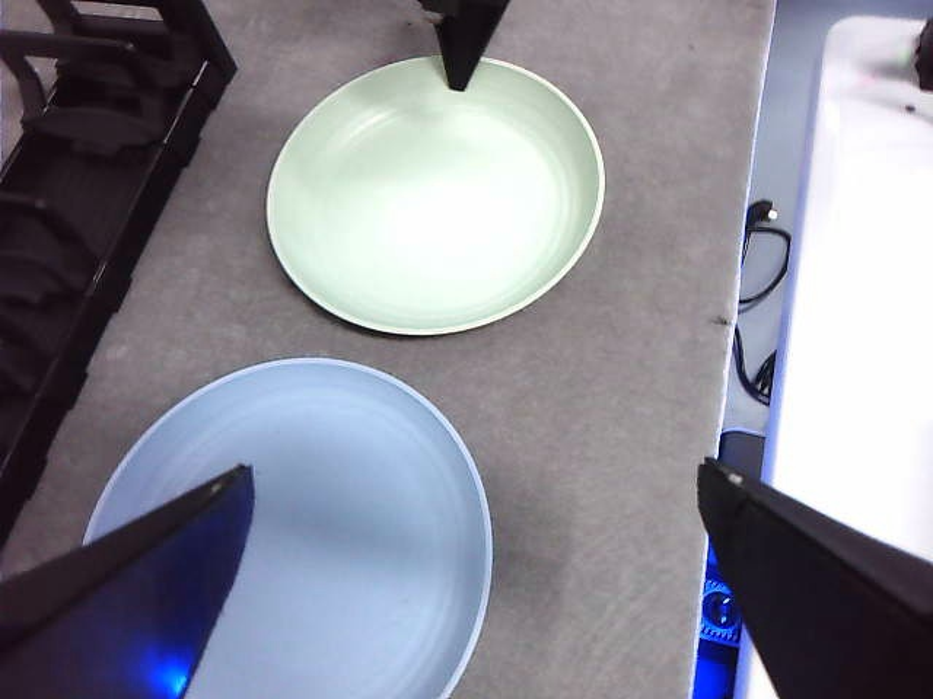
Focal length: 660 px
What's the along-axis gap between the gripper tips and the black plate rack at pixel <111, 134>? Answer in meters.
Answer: 0.345 m
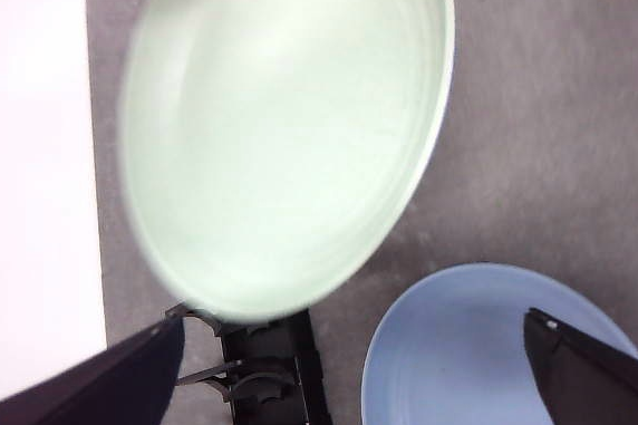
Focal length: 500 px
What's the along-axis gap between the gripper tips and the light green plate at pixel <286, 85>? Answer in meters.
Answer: 0.155 m
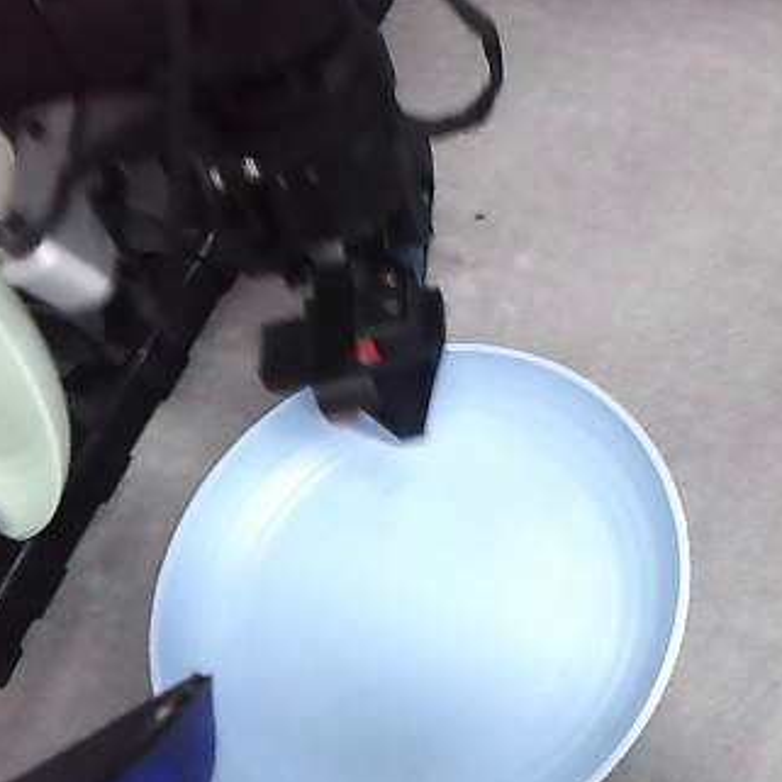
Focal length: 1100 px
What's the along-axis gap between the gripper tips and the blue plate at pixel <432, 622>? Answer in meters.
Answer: 0.248 m
